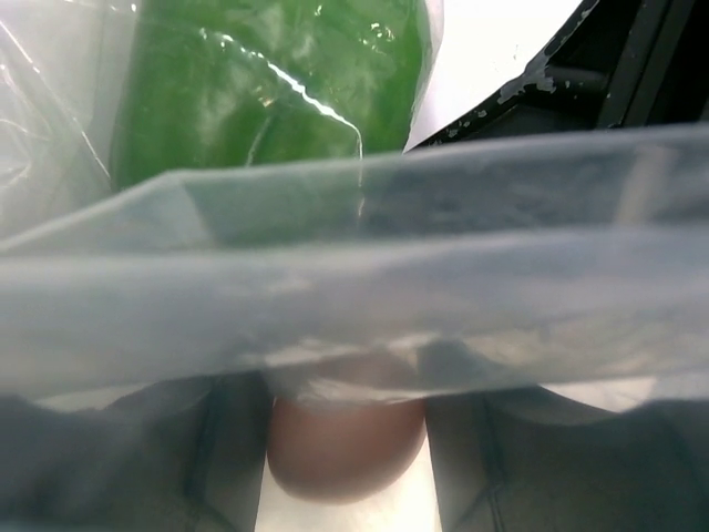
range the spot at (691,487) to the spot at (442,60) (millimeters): 235
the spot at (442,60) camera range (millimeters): 227
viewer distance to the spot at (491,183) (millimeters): 119
